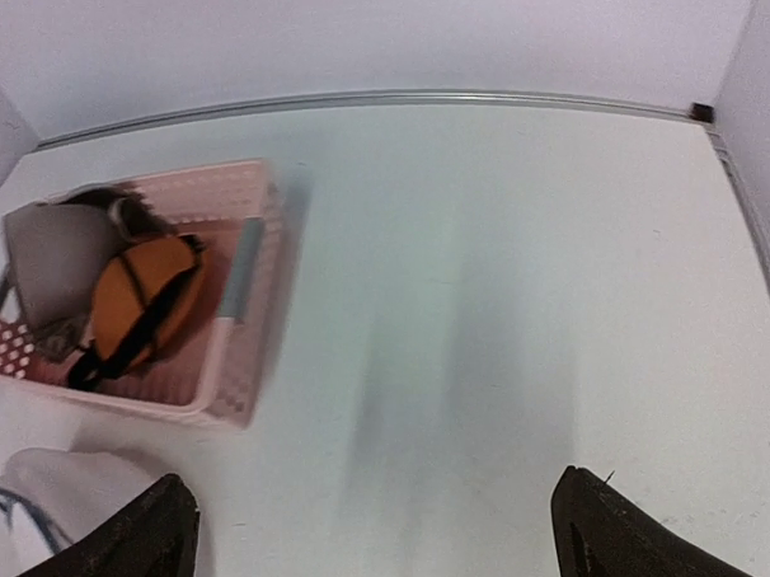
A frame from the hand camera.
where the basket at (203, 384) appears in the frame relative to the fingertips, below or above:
above
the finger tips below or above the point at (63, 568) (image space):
above
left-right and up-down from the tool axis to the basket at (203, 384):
left 99 millimeters, down 68 millimeters
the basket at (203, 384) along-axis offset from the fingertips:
124 millimeters
